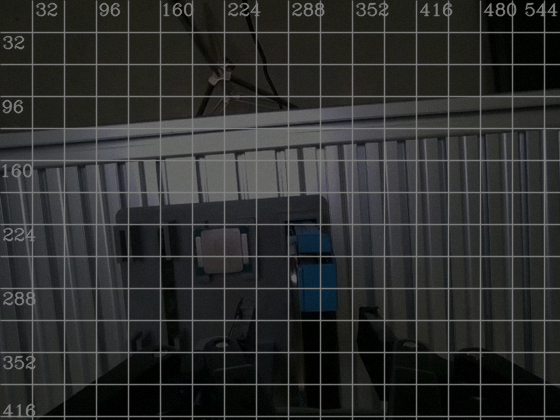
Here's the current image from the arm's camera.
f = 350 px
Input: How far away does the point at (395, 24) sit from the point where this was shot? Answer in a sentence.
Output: The estimated depth of the point at (395, 24) from the camera is 1109 mm.
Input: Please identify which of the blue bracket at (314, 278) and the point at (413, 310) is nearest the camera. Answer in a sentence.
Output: Between the blue bracket at (314, 278) and the point at (413, 310), the lens is nearest to the blue bracket at (314, 278).
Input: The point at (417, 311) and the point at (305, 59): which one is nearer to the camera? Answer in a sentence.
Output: Between the point at (417, 311) and the point at (305, 59), the one that comes first in depth is the point at (417, 311).
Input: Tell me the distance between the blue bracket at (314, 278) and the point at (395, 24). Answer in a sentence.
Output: A straight line from the blue bracket at (314, 278) to the point at (395, 24) would be 1182 mm long.
